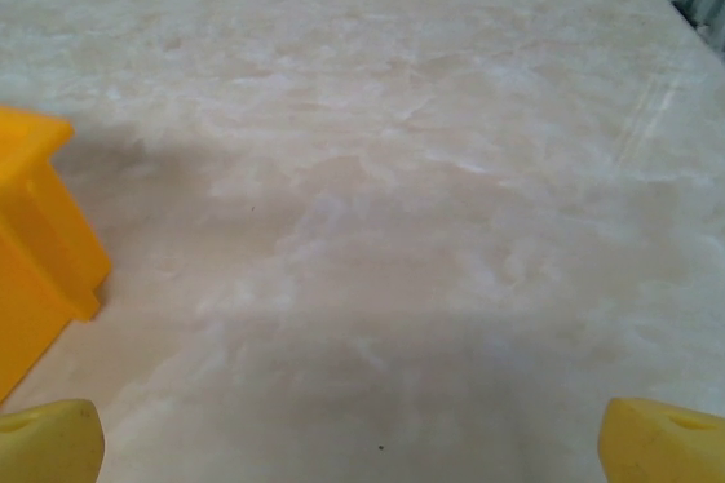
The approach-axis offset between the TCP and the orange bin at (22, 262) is 7.9 centimetres.
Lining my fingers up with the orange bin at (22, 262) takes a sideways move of 11.0 centimetres left.
